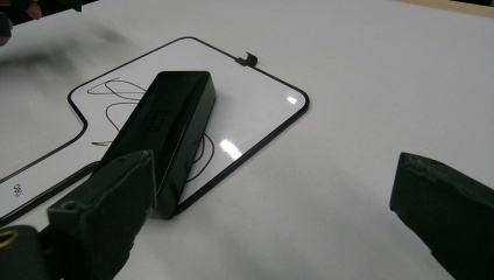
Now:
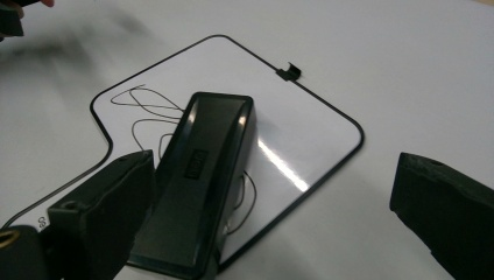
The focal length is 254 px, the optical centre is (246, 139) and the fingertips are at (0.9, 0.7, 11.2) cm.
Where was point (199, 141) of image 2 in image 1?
[161, 105]
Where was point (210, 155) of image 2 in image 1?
[170, 114]
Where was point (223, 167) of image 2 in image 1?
[180, 121]
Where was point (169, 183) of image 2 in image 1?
[133, 136]
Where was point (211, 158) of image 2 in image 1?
[171, 116]
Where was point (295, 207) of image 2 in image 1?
[246, 159]
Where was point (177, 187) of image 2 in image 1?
[140, 137]
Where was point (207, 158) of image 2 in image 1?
[167, 116]
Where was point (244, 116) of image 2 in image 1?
[201, 85]
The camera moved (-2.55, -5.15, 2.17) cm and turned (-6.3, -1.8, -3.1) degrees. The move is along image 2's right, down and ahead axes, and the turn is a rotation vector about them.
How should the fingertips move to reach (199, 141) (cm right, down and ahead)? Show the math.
Same point in image 1: (161, 105)
Lens distortion: small
Without the rotation = (161, 105) rotated by (6.3, 1.8, 3.1) degrees = (171, 72)
Parallax in y = 72 - 141 = -69 px
Pixels from centre = 72 - 139 = -67 px
Depth = (focal length · move down - pixels from centre · move ahead) / parallax = (254 · (-5.15) - (-67) · 2.17) / (-69) = (-1308.1 - (-145.39)) / (-69) = -1162.71 / (-69) = 16.9 cm
Right of the camera = (x - centre x) · depth / focal length = (199 - 246) · 16.9 / 254 = -3.1 cm
Down from the camera = (y - centre y) · depth / focal length = (141 - 139) · 16.9 / 254 = 0.1 cm
Offset = (right, down, depth) - fingertips = (-3.1, 0.1, 16.9) - (0.9, 0.7, 11.2) = (-4.0, -0.6, 5.7) cm
Between the fingers? no
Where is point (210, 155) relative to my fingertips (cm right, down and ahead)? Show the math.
Same point in image 1: (170, 114)
Lens distortion: small
Without the rotation = (170, 114) rotated by (6.3, 1.8, 3.1) degrees = (180, 82)
Parallax in y = 82 - 155 = -73 px
Pixels from centre = 82 - 139 = -57 px
Depth = (focal length · move down - pixels from centre · move ahead) / parallax = (254 · (-5.15) - (-57) · 2.17) / (-73) = (-1308.1 - (-123.69)) / (-73) = -1184.41 / (-73) = 16.2 cm
Right of the camera = (x - centre x) · depth / focal length = (210 - 246) · 16.2 / 254 = -2.3 cm
Down from the camera = (y - centre y) · depth / focal length = (155 - 139) · 16.2 / 254 = 1.0 cm
Offset = (right, down, depth) - fingertips = (-2.3, 1.0, 16.2) - (0.9, 0.7, 11.2) = (-3.2, 0.3, 5.0) cm
Between the fingers? no
